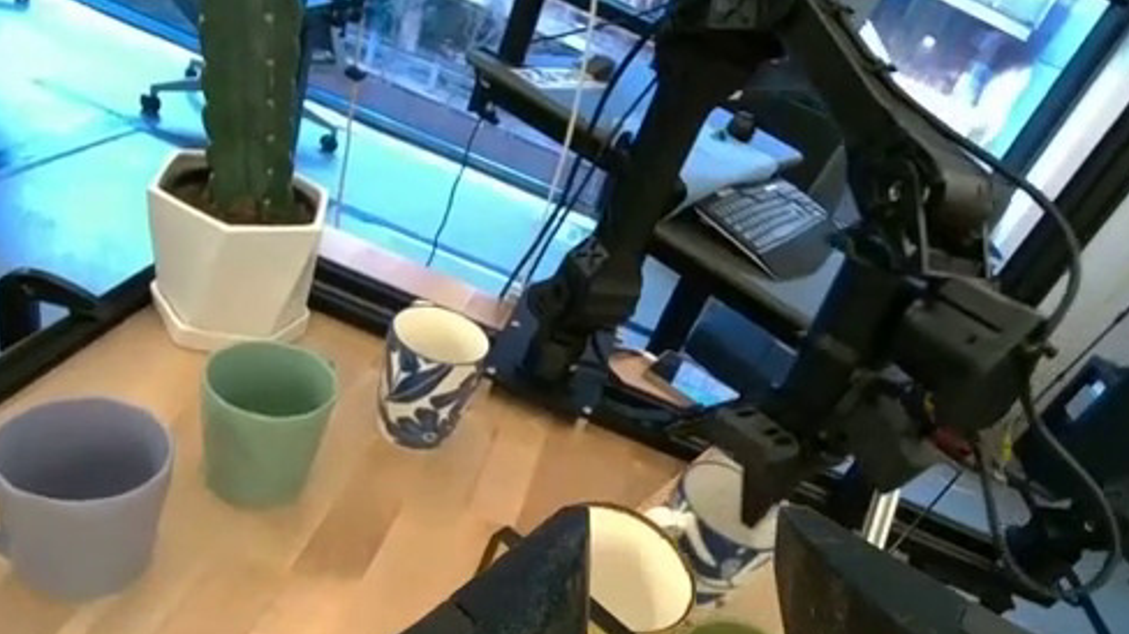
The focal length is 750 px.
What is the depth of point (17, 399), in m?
0.55
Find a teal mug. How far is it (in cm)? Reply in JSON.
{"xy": [267, 380], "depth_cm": 55.8}
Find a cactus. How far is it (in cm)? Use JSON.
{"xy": [246, 107], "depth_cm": 56.9}
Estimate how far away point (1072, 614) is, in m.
2.57
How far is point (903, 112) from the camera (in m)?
0.43
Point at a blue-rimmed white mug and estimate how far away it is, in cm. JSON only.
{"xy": [436, 338], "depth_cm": 63.5}
